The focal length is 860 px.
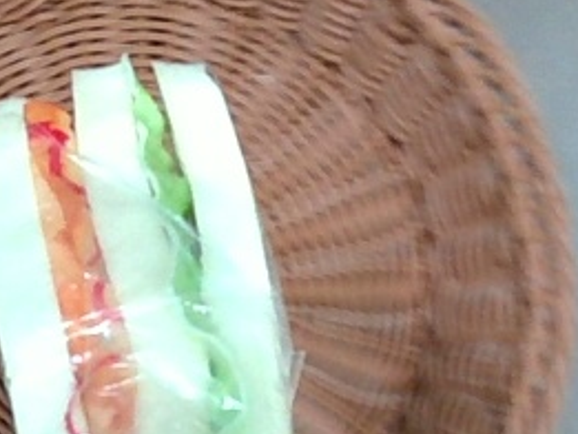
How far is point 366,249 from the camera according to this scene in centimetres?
31.4

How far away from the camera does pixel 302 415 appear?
0.315 metres

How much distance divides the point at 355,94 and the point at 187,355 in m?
0.206

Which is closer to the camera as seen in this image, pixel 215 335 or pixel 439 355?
pixel 215 335

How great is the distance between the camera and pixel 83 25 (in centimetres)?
31.0

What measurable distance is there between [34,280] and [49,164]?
20mm

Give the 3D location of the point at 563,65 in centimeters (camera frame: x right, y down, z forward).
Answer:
(10.2, -5.6, 32.9)

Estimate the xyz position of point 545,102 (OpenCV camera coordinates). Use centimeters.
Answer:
(9.6, -4.2, 33.0)

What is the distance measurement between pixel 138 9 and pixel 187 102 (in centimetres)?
17.9

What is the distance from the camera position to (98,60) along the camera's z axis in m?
0.310

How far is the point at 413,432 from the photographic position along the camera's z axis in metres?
0.310

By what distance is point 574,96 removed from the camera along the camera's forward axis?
33.0 cm

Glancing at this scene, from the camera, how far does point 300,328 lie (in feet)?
1.029

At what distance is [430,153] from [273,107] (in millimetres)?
58

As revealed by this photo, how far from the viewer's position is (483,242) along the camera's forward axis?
29.0 centimetres

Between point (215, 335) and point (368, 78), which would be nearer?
point (215, 335)

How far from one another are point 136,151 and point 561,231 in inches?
6.91

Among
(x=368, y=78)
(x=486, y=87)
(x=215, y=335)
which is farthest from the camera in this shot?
(x=368, y=78)

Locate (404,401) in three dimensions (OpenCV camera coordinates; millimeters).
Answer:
(42, 68, 315)

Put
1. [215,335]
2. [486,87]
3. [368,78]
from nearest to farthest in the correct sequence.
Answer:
[215,335] → [486,87] → [368,78]

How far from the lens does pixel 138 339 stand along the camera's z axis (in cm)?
12.2

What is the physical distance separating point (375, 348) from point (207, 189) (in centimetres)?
19.2
